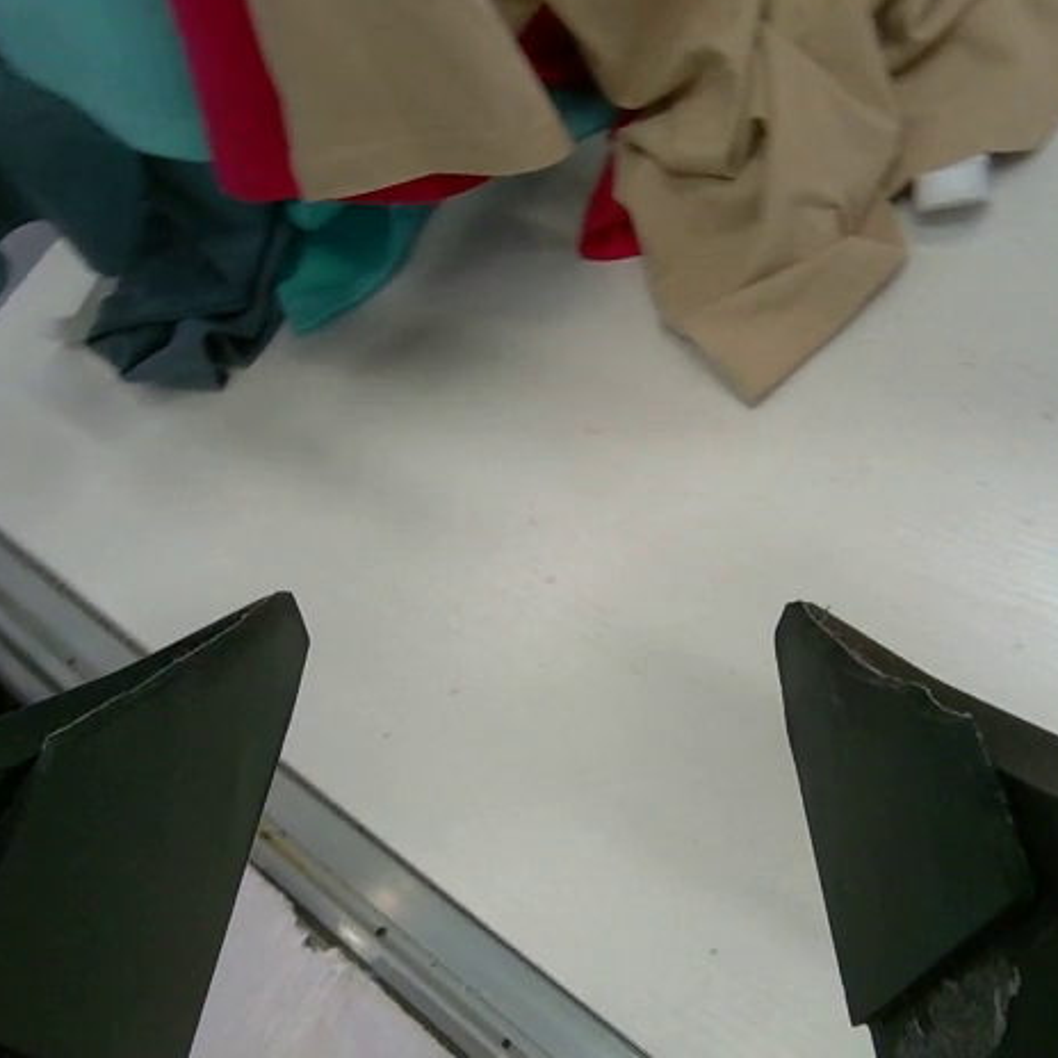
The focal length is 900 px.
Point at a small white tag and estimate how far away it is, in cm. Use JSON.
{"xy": [954, 185], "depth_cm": 39.8}
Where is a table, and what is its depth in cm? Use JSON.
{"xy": [758, 500], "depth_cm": 38.7}
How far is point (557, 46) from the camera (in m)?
0.457
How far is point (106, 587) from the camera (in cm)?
51.5
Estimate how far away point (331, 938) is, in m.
0.373
